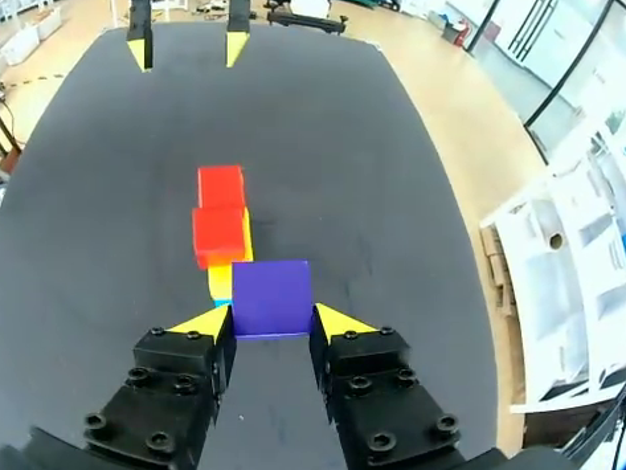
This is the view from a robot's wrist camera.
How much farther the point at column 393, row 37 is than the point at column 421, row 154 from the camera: 203.9 centimetres.
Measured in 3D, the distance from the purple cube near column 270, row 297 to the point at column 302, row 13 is 254.9 centimetres.
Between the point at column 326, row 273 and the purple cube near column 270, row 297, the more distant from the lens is the point at column 326, row 273.
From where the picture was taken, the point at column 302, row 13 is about 182.2 centimetres away.
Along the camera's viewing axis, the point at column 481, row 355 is 29.9 centimetres out.
